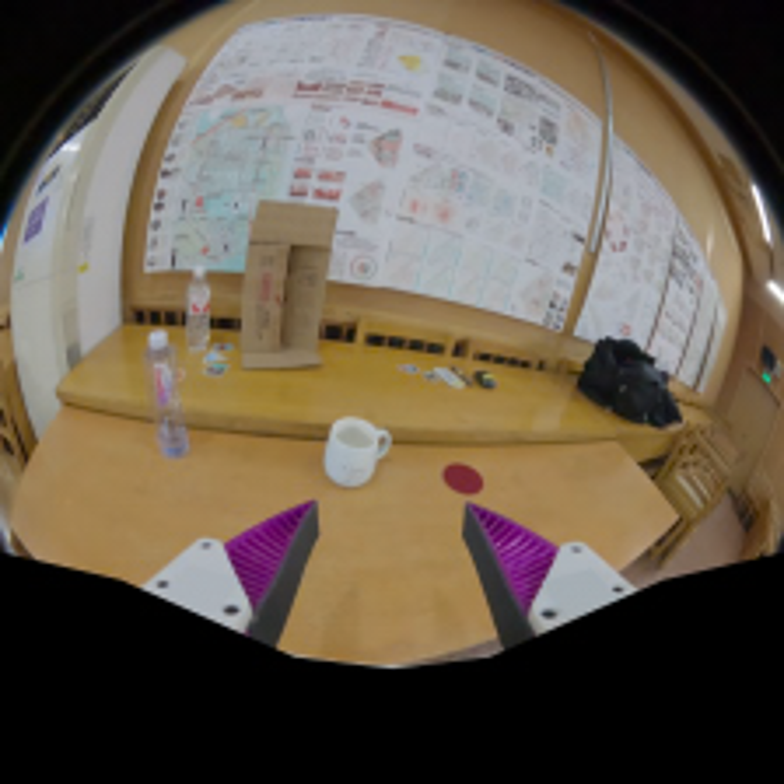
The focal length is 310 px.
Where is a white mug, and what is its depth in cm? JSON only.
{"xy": [355, 449], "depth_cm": 47.2}
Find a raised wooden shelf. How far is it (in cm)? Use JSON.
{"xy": [351, 351], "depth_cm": 93.1}
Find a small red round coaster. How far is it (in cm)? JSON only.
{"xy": [463, 477], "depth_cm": 61.4}
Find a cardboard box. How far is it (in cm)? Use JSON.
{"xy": [288, 281], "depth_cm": 74.6}
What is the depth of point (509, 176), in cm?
81.7
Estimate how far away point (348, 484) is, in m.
0.512
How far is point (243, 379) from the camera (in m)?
0.651
